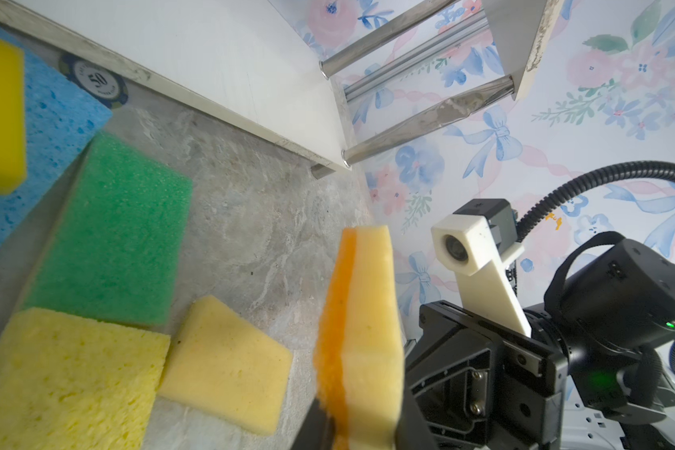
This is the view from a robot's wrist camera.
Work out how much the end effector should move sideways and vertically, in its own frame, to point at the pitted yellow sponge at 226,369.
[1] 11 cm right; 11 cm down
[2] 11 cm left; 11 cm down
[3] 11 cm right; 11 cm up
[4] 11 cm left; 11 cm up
2

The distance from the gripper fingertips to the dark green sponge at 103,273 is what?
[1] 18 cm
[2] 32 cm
1

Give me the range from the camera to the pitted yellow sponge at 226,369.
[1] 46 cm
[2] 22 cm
2

